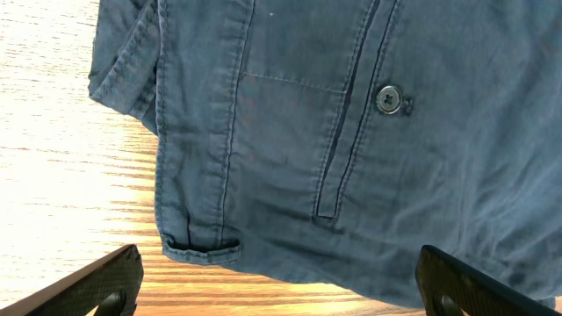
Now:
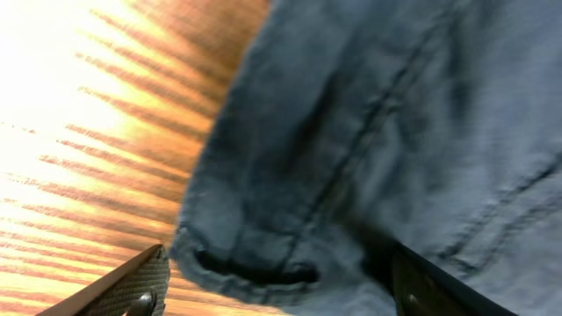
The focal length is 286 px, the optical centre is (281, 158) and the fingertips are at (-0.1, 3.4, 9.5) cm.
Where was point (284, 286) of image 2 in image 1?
[218, 251]
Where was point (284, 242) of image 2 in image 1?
[211, 229]
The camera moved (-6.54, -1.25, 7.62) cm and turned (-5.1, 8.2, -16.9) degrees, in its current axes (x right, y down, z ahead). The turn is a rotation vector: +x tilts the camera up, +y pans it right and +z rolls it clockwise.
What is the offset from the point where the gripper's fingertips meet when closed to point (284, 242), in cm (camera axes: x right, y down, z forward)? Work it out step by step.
In image 1: (211, 229)
Lens distortion: small
Corrected for the turn = (211, 229) rotated by (5.1, -8.2, 16.9) degrees = (153, 176)
Shift in x = 153 - 284 = -131 px
Pixels from centre = 153 - 281 = -128 px
Depth = (focal length * move right - pixels from centre * move ahead) / shift = (286 * (-6.54) - (-128) * 7.62) / (-131) = (-1870.44 - (-975.36)) / (-131) = -895.08 / (-131) = 6.8 cm
Right of the camera = (x - centre x) * depth / focal length = (284 - 281) * 6.8 / 286 = 0.1 cm
Down from the camera = (y - centre y) * depth / focal length = (242 - 158) * 6.8 / 286 = 2.0 cm
From the fingertips = (right, down, depth) - fingertips = (0.1, 2.0, 6.8) - (-0.1, 3.4, 9.5) = (0.2, -1.4, -2.7) cm
Is that point where the fingertips would close? no
